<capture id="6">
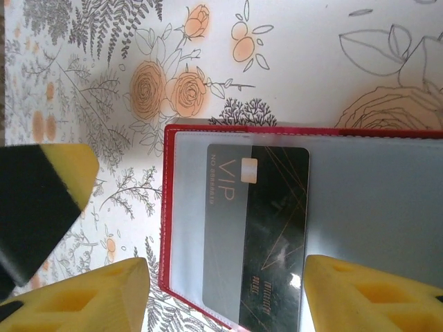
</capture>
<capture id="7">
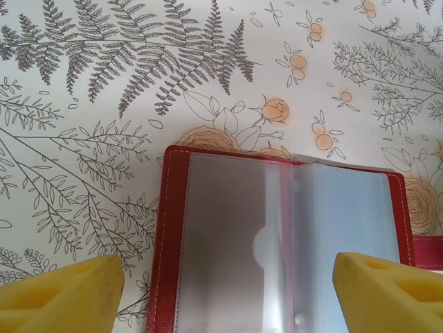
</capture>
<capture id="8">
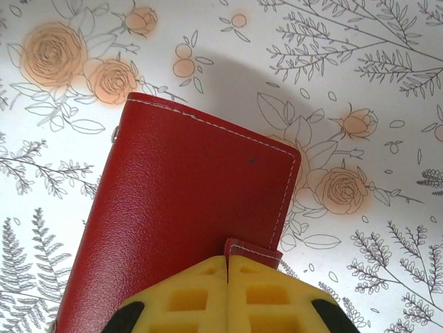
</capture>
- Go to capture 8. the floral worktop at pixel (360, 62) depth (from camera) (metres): 0.154
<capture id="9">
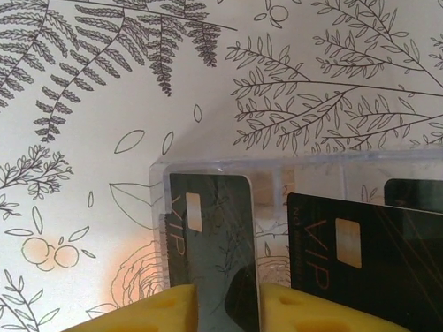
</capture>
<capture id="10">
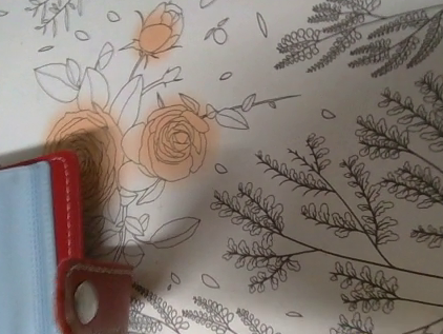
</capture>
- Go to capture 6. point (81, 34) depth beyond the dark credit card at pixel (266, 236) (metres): 0.118
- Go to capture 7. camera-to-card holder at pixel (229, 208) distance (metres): 0.153
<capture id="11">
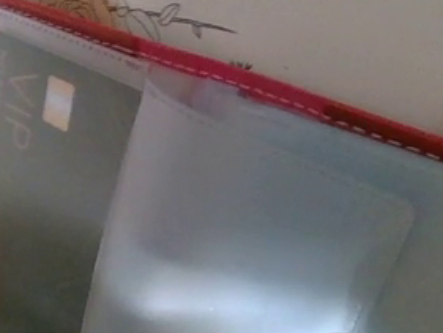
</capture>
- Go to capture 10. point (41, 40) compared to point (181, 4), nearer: point (181, 4)
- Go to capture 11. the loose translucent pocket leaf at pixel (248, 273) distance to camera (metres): 0.114
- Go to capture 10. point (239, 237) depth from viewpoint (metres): 0.129
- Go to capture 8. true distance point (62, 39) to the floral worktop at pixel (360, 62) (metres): 0.176
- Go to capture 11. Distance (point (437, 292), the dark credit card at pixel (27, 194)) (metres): 0.102
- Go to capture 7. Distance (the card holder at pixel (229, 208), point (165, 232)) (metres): 0.037
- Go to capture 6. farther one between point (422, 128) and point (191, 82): point (191, 82)
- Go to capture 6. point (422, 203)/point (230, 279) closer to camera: point (422, 203)
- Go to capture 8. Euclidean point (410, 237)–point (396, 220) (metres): 0.012
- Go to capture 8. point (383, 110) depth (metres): 0.152
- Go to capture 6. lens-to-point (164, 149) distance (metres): 0.164
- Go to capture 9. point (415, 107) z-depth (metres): 0.140
